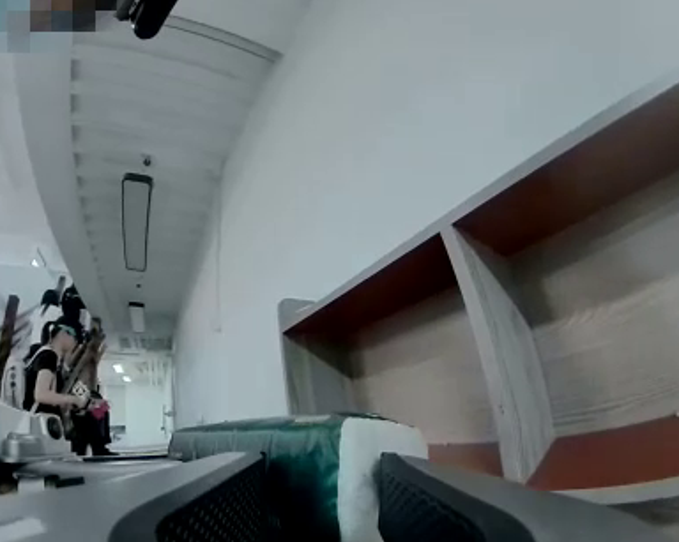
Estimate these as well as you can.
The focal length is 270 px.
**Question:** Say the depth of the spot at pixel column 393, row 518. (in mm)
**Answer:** About 66 mm

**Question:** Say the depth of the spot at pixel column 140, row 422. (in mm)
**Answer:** About 2870 mm

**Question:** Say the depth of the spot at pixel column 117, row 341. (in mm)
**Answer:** About 3325 mm

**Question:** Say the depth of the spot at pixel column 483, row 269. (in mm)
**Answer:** About 222 mm

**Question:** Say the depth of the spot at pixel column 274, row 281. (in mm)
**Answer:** About 812 mm

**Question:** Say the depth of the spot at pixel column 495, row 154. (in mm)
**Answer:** About 330 mm

